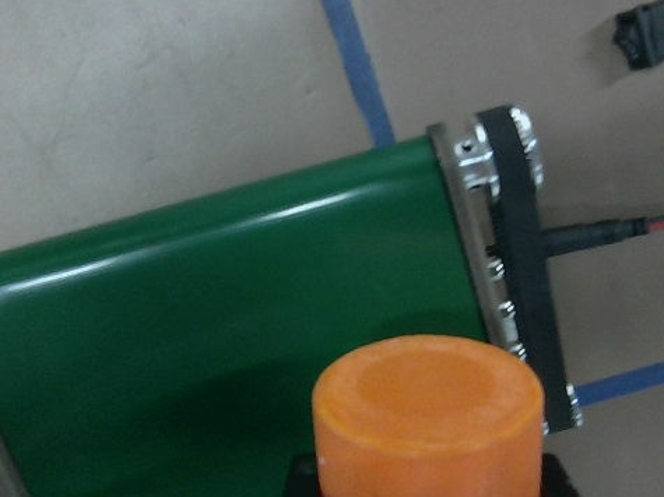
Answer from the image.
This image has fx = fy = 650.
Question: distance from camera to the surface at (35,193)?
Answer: around 10.1 in

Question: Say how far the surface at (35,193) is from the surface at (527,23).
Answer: around 7.7 in

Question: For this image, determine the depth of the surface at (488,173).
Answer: around 7.0 in

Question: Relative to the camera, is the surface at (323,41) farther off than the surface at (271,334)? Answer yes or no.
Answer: yes

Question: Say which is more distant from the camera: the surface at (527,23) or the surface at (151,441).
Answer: the surface at (527,23)

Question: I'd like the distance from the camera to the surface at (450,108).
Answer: around 9.5 in

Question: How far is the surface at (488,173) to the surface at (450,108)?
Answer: around 2.8 in

